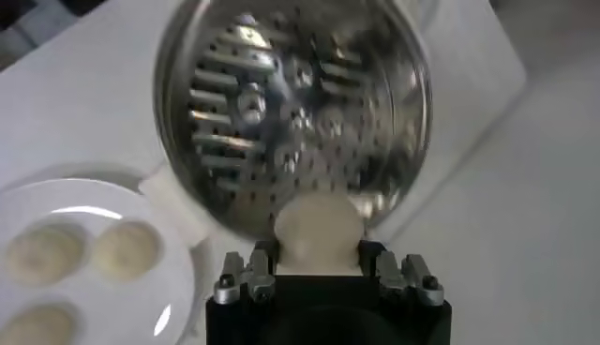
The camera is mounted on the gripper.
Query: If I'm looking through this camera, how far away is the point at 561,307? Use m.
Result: Around 0.357 m.
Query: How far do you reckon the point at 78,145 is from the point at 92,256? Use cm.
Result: The distance is about 16.0 cm.
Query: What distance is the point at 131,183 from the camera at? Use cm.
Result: Roughly 45.4 cm from the viewpoint.
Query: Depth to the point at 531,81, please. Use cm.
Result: 68.4 cm or so.
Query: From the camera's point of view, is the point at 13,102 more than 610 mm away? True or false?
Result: False
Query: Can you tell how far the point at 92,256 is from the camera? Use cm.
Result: Around 44.0 cm.
